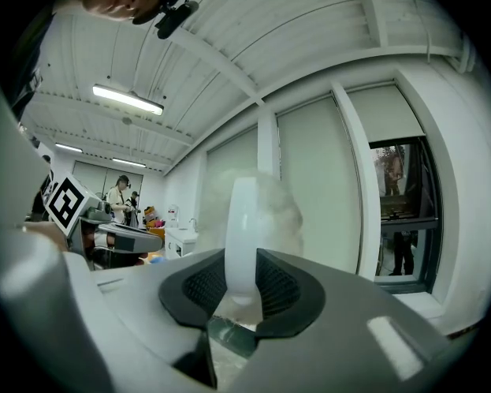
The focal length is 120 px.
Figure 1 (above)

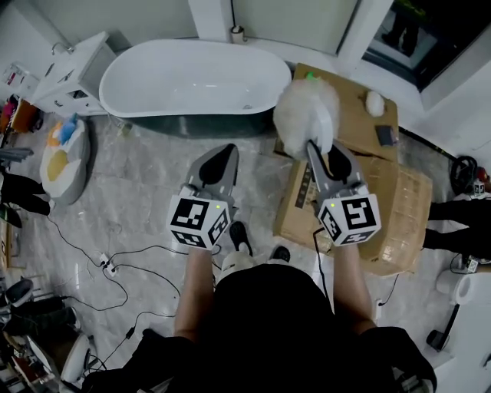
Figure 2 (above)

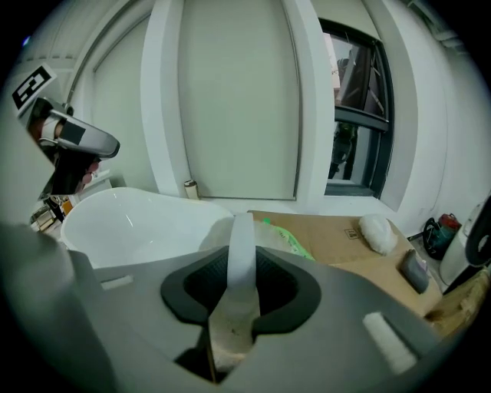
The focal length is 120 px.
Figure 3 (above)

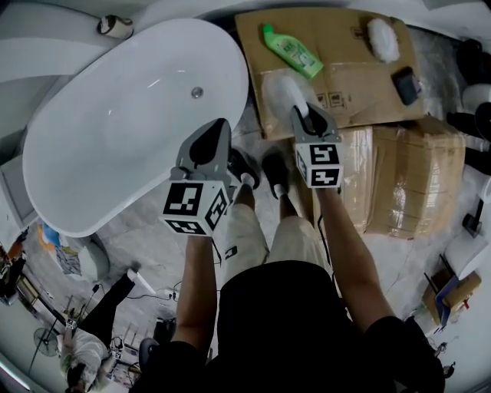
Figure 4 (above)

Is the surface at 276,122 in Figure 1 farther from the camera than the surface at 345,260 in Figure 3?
yes
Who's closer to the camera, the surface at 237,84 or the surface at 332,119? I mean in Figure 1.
surface at 332,119
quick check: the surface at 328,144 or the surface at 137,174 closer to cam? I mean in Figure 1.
surface at 328,144
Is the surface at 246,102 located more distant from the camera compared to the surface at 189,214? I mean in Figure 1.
no
